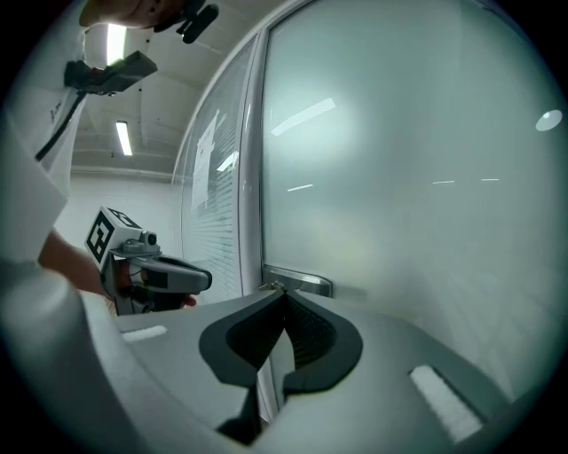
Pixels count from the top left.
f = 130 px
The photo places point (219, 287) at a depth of forty-four centimetres.
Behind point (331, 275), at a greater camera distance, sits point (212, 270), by twenty-seven centimetres.
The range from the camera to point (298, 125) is twenty-four centimetres.
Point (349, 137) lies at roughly eighteen centimetres from the camera.
